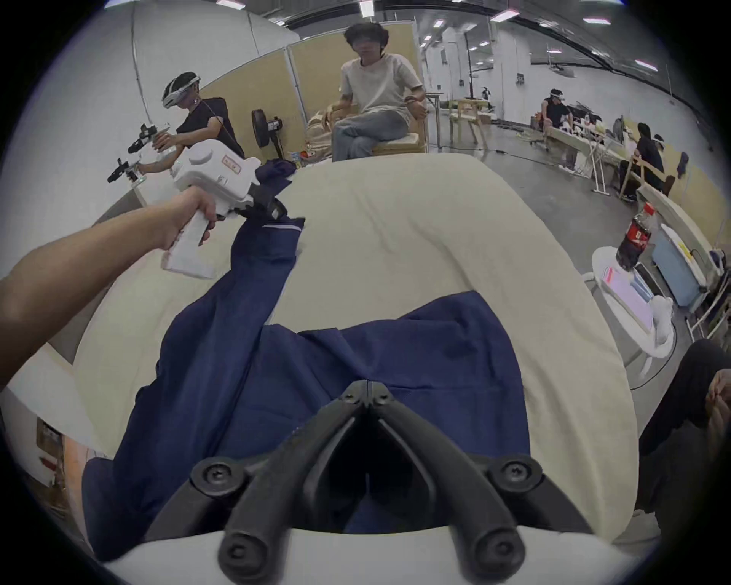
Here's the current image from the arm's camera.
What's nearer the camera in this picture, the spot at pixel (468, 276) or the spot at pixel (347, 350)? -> The spot at pixel (347, 350)
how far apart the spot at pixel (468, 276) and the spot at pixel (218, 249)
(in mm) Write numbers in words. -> Five hundred eighty-five millimetres
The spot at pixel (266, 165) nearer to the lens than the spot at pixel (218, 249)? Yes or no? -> No
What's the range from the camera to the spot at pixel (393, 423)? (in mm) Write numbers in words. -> Seventy-two millimetres
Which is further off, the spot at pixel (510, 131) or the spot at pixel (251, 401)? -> The spot at pixel (510, 131)
